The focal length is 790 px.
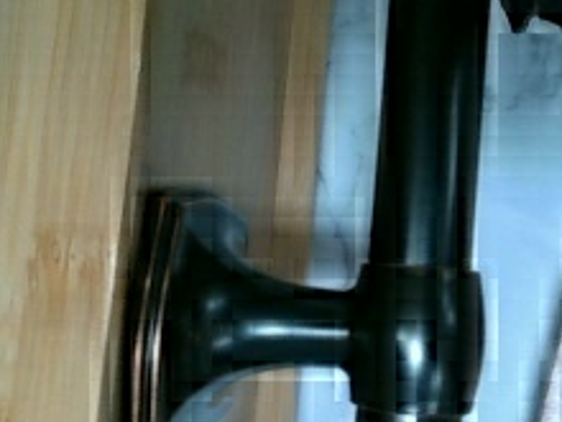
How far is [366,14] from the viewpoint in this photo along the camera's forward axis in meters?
0.22

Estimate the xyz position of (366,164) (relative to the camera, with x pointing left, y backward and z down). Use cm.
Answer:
(-2.3, -21.5, -1.3)

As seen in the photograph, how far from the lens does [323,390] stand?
0.717 ft

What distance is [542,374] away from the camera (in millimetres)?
195

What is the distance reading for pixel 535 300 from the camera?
19.7 centimetres

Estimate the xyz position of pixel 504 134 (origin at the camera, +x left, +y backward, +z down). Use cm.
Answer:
(-5.9, -20.4, -2.0)

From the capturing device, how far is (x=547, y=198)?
0.652 feet

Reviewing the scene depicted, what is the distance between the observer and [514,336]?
198mm

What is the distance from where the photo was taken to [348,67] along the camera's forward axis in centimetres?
21.8

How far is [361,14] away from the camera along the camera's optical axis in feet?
0.71

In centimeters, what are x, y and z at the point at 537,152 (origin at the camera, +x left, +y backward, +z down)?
(-6.7, -20.1, -1.5)

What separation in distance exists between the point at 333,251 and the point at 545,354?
62mm

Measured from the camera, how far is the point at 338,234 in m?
0.22
